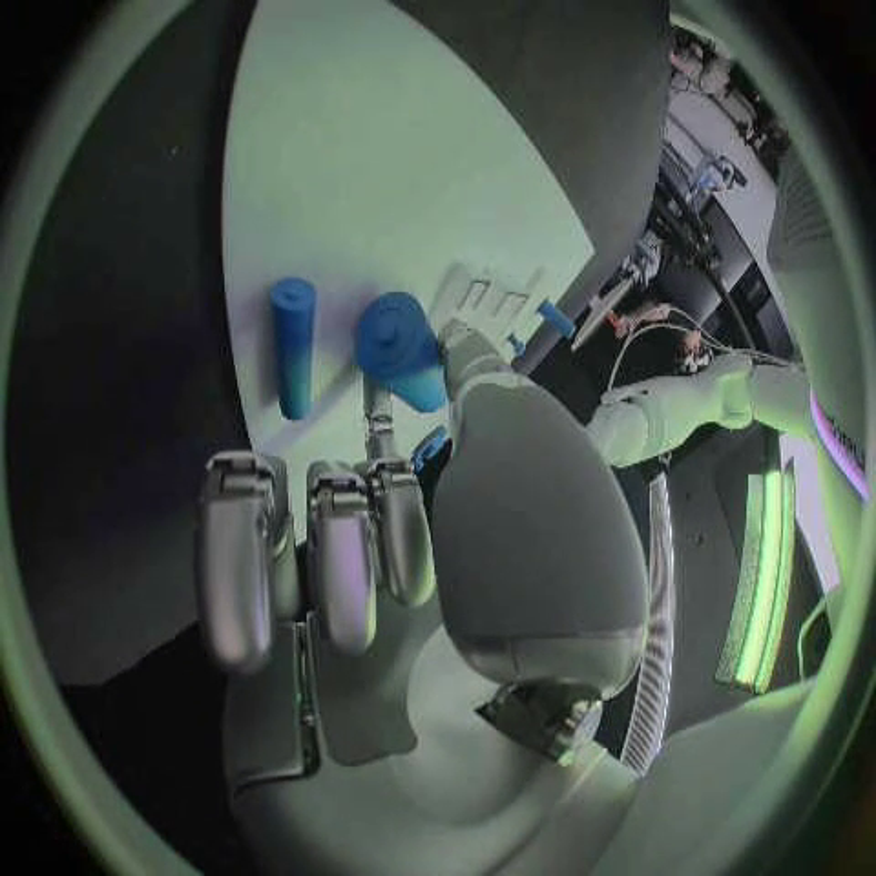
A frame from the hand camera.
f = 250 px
Please estimate the real-world length of the blue rod, taking its longest visible dimension. Report lengths in centimeters. Roughly is fine. Around 5 centimeters.
